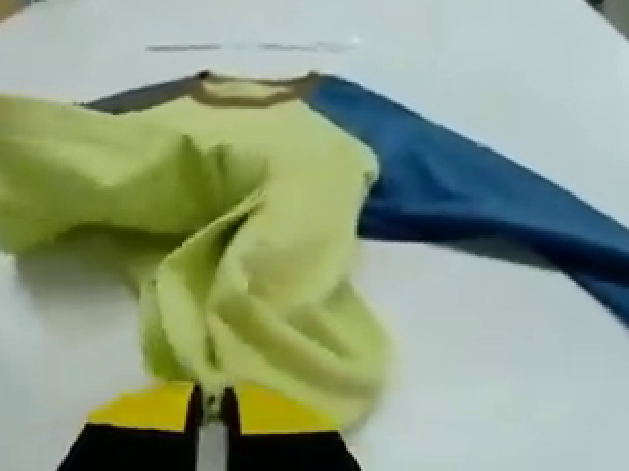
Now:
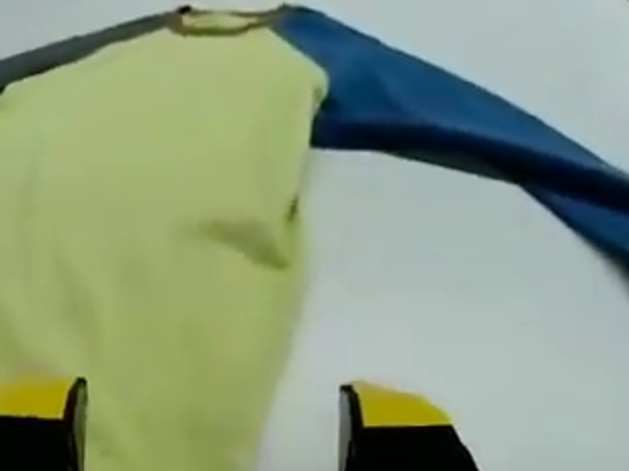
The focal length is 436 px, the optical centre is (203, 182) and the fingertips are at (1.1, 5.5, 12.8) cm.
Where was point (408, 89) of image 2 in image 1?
[457, 171]
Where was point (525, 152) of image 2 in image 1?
[572, 238]
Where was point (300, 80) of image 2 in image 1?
[347, 162]
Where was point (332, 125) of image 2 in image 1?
[379, 212]
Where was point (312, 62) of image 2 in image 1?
[356, 140]
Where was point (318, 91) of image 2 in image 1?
[368, 174]
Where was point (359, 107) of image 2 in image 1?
[409, 193]
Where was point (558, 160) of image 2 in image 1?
[601, 244]
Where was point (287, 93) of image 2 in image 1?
[334, 176]
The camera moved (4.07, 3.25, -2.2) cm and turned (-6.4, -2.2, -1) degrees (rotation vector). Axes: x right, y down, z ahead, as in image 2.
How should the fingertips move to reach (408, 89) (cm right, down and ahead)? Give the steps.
Match in image 1: (457, 171)
Lens distortion: too large to triangulate
Estimated depth ≈ 28.1 cm
Right of the camera ≈ 14.6 cm
Down from the camera ≈ -6.7 cm
From the fingertips = (right, down, depth) - fingertips = (14.6, -6.7, 28.1) - (1.1, 5.5, 12.8) = (13.5, -12.2, 15.3) cm
If I closed now, would that point be between the fingertips? no
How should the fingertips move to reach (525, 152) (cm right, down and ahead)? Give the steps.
Match in image 1: (572, 238)
Lens distortion: too large to triangulate
Estimated depth ≈ 20.8 cm
Right of the camera ≈ 19.2 cm
Down from the camera ≈ -1.8 cm
From the fingertips = (right, down, depth) - fingertips = (19.2, -1.8, 20.8) - (1.1, 5.5, 12.8) = (18.1, -7.3, 8.0) cm
If I closed now, would that point be between the fingertips? no
